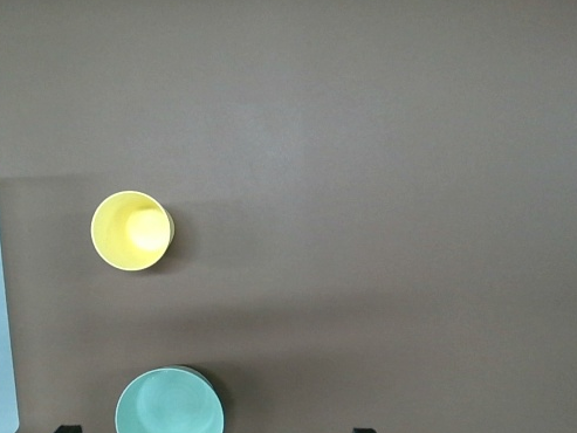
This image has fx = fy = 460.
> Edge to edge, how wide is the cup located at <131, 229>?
About 87 mm
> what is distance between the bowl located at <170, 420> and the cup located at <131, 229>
About 230 mm
